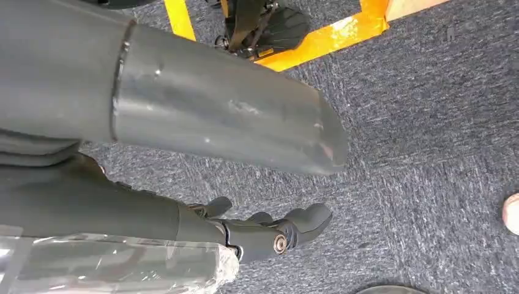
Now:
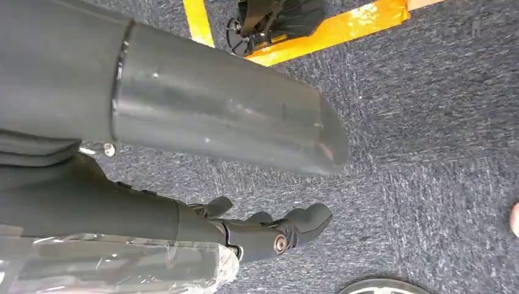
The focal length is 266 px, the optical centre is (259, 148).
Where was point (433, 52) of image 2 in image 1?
[413, 59]
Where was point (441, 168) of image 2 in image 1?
[432, 169]
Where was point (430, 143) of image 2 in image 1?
[419, 145]
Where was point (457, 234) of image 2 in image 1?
[454, 234]
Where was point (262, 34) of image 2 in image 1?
[249, 49]
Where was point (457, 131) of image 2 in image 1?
[443, 132]
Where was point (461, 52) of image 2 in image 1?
[440, 58]
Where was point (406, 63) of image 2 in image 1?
[389, 70]
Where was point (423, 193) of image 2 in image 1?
[417, 195]
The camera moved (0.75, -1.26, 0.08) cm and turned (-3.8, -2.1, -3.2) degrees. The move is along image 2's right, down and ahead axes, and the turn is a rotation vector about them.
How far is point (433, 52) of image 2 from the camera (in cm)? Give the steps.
In image 1: (413, 59)
Lens distortion: small
With the camera's turn undone = (413, 59) rotated by (3.8, 2.1, 3.2) degrees = (436, 46)
Shift in y = 46 - 52 = -6 px, too small to triangulate
Depth ~ 53.2 cm
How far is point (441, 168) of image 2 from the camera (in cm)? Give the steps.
In image 1: (432, 169)
Lens distortion: small
With the camera's turn undone = (432, 169) rotated by (3.8, 2.1, 3.2) degrees = (444, 162)
Shift in y = 162 - 168 = -6 px, too small to triangulate
Depth ~ 56.2 cm
